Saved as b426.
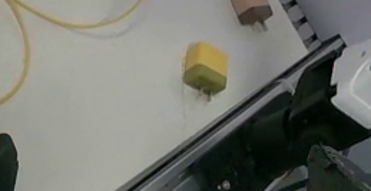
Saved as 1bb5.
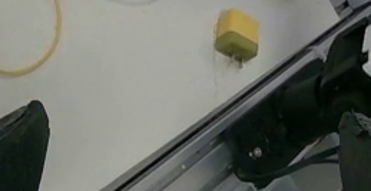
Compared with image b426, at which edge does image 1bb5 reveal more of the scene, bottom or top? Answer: bottom
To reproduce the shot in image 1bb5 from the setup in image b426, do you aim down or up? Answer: down
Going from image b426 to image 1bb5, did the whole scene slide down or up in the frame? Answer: up
